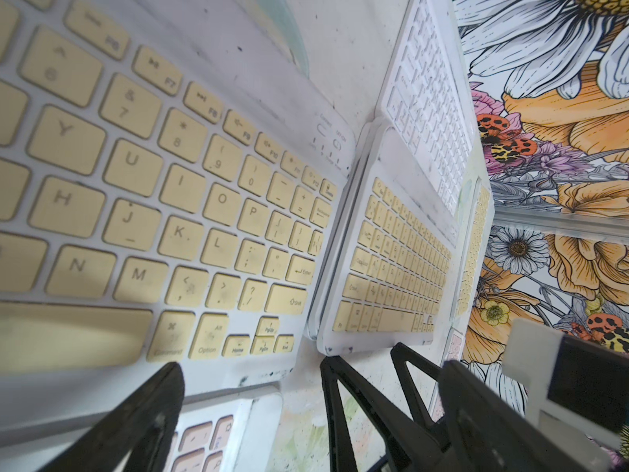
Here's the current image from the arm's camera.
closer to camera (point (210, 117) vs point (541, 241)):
Point (210, 117)
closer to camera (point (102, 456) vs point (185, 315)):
Point (102, 456)
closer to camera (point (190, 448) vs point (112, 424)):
Point (112, 424)
